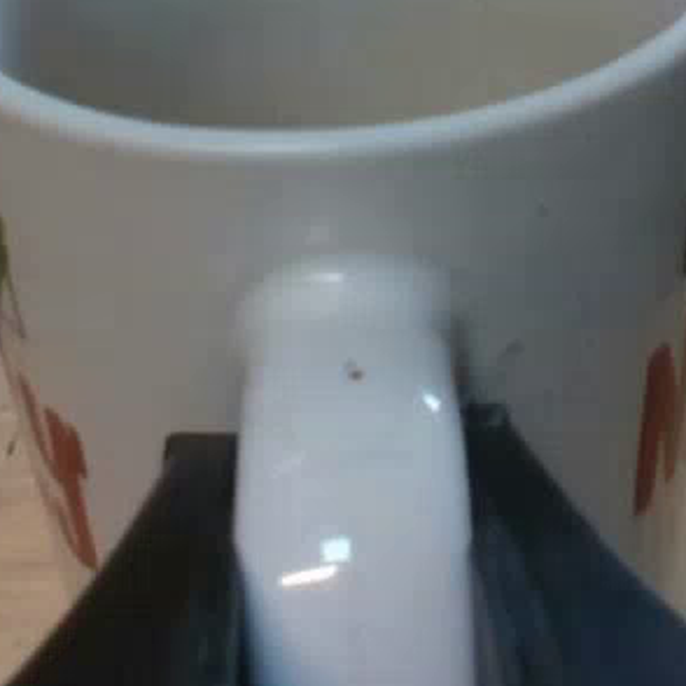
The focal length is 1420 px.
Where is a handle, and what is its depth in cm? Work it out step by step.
Location: (351, 507)
Endpoints: (237, 502), (468, 496)
Size in the image = √((468 − 237)² + (502 − 496)²) = 231 px
Real size ≈ 1.5 cm
Distance from the camera = focal length × real size ÷ size in the image = 1420 × 1.5 ÷ 231 = 9.2 cm
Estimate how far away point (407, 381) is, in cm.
10.5
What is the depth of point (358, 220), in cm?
11.7
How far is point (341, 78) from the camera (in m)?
0.190
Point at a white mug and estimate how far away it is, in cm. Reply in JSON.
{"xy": [334, 75], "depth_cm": 19.0}
